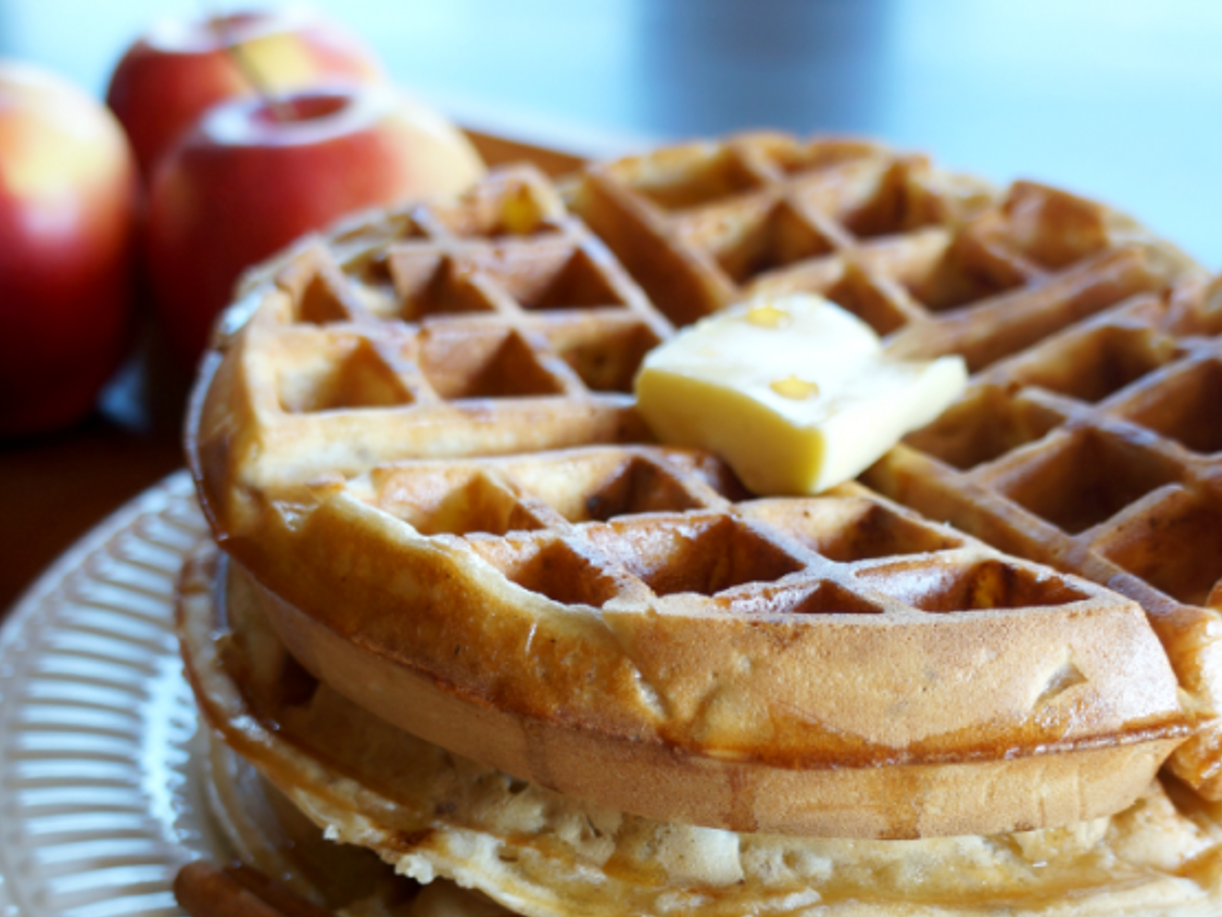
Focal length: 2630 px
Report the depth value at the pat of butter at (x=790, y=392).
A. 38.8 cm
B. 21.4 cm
A

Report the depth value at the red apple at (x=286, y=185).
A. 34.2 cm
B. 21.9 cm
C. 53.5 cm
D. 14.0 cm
C

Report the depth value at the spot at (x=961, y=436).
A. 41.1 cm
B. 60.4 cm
A

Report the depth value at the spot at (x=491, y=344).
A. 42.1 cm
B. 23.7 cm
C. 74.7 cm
A

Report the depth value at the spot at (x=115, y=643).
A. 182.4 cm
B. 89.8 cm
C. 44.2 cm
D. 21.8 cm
C

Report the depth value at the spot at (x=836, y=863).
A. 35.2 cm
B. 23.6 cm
A

